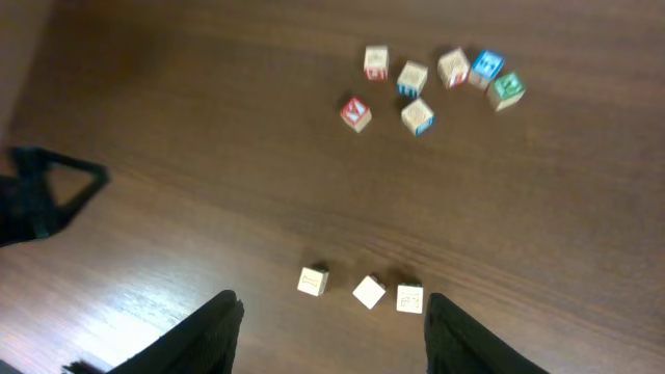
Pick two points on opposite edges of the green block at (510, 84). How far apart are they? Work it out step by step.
True span: about 3.1 cm
Edges: (497, 92), (520, 80)
Apparent span = sqrt((520 - 497)^2 + (92 - 80)^2) = 26 px
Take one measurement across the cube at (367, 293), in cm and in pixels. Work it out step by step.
True span: about 3.4 cm
Edges: (360, 302), (378, 281)
Apparent span = sqrt((378 - 360)^2 + (302 - 281)^2) = 28 px
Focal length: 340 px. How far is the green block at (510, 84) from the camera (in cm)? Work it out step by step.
Distance from the camera = focal length * true span / apparent span = 340 * 3.1 / 26 = 40.5 cm
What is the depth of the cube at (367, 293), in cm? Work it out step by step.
Distance from the camera = focal length * true span / apparent span = 340 * 3.4 / 28 = 41.3 cm
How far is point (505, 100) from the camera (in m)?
0.421
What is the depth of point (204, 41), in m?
0.588
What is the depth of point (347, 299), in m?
0.455
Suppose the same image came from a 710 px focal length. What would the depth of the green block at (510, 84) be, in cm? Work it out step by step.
Distance from the camera = focal length * true span / apparent span = 710 * 3.1 / 26 = 84.7 cm
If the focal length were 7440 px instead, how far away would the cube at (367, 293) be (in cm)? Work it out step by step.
Distance from the camera = focal length * true span / apparent span = 7440 * 3.4 / 28 = 903.4 cm
